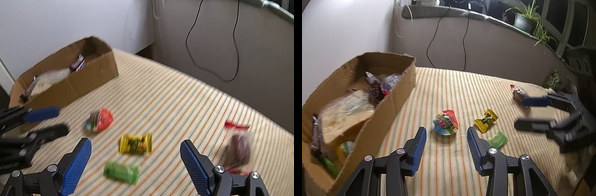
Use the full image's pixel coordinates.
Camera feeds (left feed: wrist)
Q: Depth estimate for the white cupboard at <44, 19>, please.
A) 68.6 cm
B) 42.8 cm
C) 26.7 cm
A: C
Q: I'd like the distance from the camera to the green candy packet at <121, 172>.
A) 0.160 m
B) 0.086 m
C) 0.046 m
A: A
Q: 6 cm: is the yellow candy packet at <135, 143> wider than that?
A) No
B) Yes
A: A
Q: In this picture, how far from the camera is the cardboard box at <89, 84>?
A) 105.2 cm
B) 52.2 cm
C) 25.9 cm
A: C
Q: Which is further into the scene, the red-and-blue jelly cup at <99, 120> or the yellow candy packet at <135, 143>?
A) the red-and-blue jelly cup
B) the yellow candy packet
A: A
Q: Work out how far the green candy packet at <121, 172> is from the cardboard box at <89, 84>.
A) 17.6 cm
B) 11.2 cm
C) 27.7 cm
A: A
